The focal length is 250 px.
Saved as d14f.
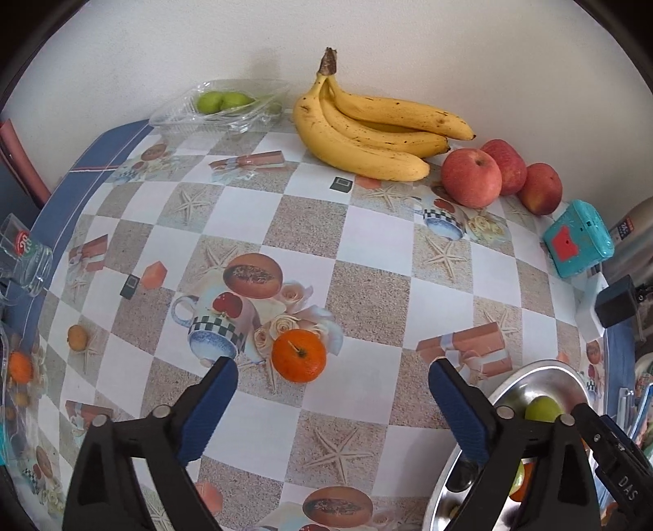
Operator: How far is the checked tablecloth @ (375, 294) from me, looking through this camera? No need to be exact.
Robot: 20 centimeters
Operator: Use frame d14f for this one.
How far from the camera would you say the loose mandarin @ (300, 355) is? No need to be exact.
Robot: 15 centimeters
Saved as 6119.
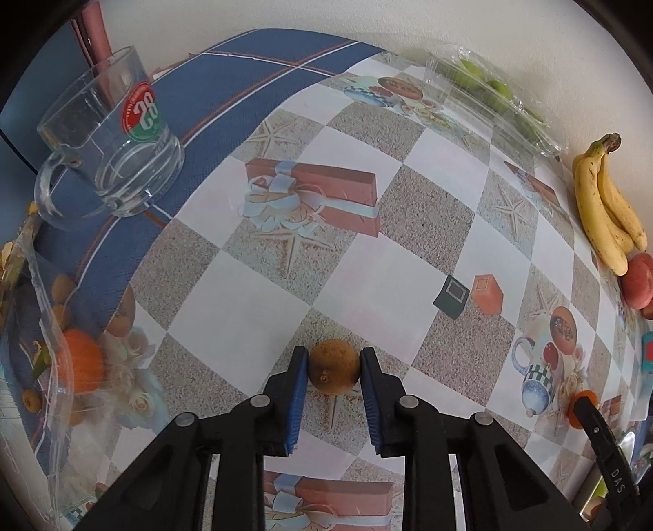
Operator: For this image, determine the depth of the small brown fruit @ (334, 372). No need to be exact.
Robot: 10 centimeters
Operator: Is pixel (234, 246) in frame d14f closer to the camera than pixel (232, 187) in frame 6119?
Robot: nope
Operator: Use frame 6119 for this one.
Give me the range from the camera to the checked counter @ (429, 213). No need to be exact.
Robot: 16 centimeters
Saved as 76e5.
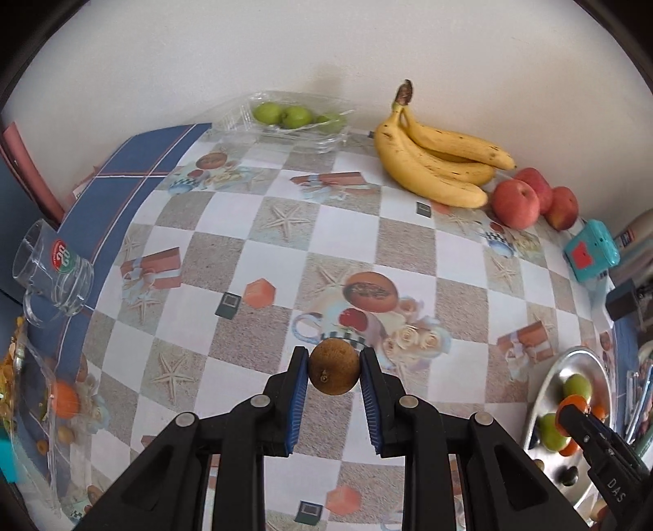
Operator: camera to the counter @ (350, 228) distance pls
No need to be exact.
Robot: 26 centimeters
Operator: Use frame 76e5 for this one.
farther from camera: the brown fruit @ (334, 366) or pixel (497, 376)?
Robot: pixel (497, 376)
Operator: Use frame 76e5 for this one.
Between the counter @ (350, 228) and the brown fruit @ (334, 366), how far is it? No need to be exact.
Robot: 19 centimeters
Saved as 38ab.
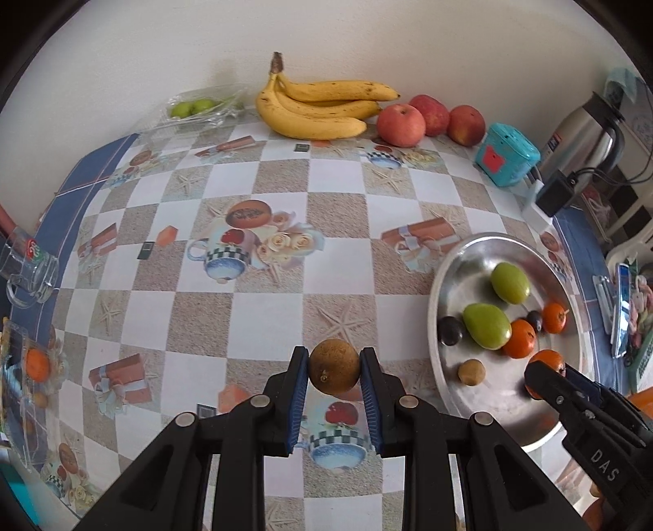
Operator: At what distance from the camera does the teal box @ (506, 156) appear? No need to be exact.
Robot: 27 centimeters
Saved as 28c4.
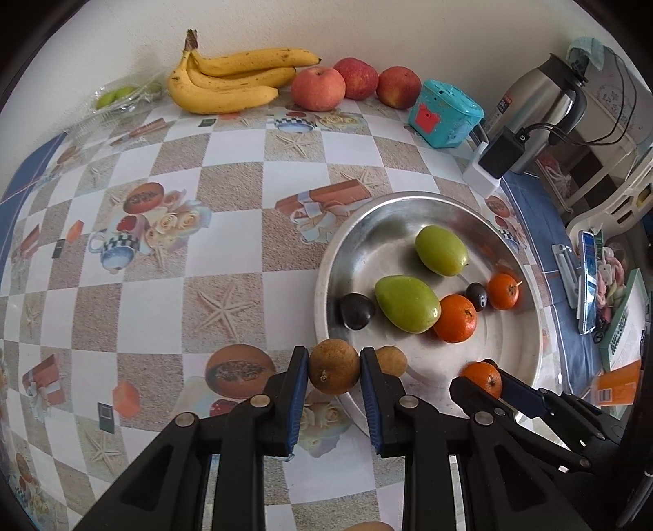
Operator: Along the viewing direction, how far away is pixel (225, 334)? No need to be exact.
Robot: 17 centimeters
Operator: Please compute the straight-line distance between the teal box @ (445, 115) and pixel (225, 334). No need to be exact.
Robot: 35 centimeters
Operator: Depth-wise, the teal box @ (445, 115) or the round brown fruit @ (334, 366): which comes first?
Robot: the round brown fruit
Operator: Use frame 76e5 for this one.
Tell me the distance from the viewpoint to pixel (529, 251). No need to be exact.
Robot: 27 centimeters
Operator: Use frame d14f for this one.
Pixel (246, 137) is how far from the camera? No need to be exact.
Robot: 29 centimeters
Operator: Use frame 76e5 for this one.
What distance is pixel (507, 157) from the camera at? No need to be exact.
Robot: 26 centimeters
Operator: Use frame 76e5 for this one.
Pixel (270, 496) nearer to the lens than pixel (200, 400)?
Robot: yep
